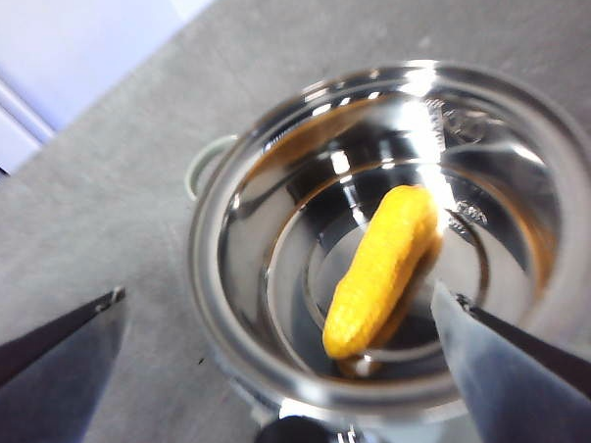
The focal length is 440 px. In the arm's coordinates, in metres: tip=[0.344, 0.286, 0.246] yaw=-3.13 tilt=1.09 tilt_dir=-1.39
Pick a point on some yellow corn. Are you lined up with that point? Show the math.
Yellow corn: pixel (380, 270)
Where the gripper would land if lowered straight down: (344, 396)
Offset right in the image ≈ 0.023 m
Offset up in the image ≈ 0.087 m
Image right, in the arm's axes = (cos(yaw), sin(yaw)) = (cos(-3.13), sin(-3.13)) = (-1.000, -0.012)
Image up, in the arm's axes = (-sin(yaw), cos(yaw)) = (0.012, -1.000)
Move = offset right × image right + offset up × image up = 0.023 × (-1.000, -0.012) + 0.087 × (0.012, -1.000) = (-0.022, -0.087) m
Target = tip + move = (0.344, 0.286) + (-0.022, -0.087) = (0.322, 0.199) m
Length of the move = √((-0.022)² + (-0.087)²) = 0.090 m
Lined up (within 0.02 m)? 0.090 ≥ 0.02, so no
